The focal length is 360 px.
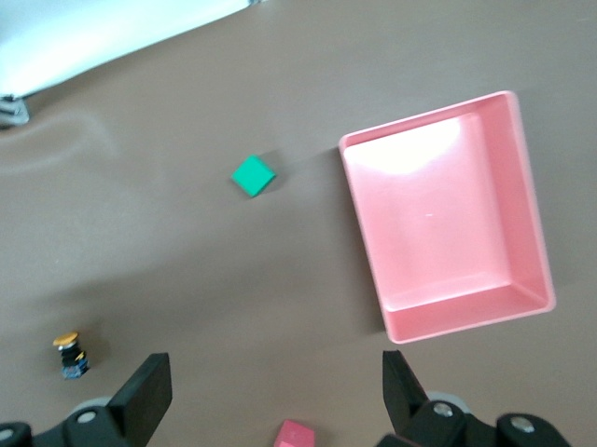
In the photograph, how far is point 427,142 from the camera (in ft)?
1.942

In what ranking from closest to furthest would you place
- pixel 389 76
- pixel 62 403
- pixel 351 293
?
pixel 389 76, pixel 351 293, pixel 62 403

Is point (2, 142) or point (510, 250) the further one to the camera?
point (2, 142)

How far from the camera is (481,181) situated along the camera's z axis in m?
0.595

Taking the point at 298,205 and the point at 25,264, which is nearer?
the point at 298,205

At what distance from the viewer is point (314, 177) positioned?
61.6 cm

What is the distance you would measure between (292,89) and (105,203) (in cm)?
39.0

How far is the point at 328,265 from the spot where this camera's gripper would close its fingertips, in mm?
476

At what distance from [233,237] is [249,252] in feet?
0.127

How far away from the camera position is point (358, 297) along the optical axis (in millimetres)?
640

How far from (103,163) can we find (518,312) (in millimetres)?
728

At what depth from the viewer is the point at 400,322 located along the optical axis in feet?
1.961

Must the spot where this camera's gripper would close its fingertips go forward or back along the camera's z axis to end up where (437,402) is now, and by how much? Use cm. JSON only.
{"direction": "back", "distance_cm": 5.6}

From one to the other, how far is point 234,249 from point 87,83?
386 mm

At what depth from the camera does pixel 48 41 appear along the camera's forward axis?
1.997 ft

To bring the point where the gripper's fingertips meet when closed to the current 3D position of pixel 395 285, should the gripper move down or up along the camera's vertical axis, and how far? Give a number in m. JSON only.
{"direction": "down", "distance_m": 0.046}

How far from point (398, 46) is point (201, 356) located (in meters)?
0.646

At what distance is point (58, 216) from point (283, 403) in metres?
0.545

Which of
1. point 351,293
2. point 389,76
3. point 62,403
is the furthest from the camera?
point 62,403

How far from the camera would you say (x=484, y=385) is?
646 mm

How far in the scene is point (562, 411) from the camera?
2.105 ft

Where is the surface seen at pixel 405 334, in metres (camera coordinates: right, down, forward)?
(0.163, 0.172, 0.563)

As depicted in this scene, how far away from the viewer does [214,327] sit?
668mm

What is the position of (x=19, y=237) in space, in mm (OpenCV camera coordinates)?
(-529, 24, 671)

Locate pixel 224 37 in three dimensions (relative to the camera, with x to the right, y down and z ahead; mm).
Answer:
(-127, -311, 595)

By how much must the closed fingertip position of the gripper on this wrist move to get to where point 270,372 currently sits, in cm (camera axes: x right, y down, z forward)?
(-4.7, 21.7, 50.9)
